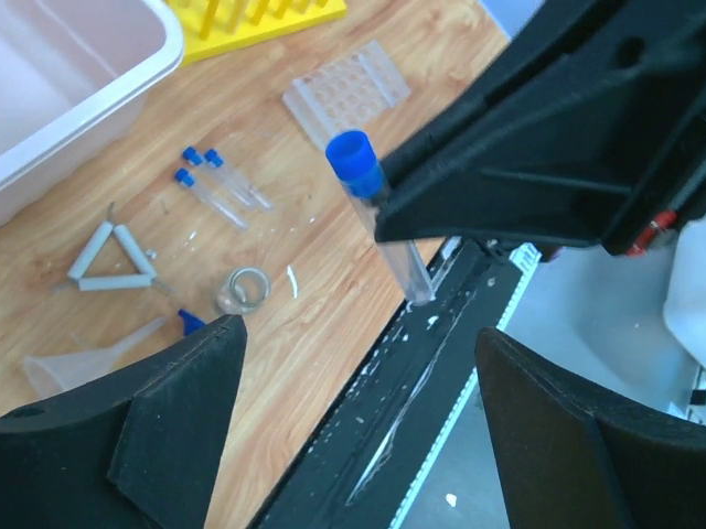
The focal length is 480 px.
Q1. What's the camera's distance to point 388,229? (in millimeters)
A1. Close to 149 millimeters.

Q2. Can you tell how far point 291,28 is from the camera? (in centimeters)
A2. It's roughly 54.4 centimeters from the lens.

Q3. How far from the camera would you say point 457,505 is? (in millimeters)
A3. It's roughly 517 millimeters from the lens.

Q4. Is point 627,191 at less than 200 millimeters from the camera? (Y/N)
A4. Y

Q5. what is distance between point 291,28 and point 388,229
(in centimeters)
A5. ~47.9 centimeters

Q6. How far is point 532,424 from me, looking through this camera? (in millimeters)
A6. Depth: 95 millimeters.

